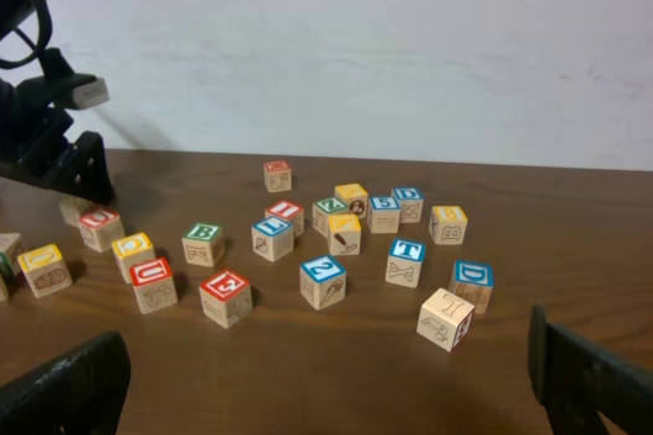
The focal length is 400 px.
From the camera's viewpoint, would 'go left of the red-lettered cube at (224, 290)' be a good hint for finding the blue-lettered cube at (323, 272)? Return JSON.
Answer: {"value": "no"}
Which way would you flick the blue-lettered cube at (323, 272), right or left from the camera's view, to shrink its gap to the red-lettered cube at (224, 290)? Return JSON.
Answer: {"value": "left"}
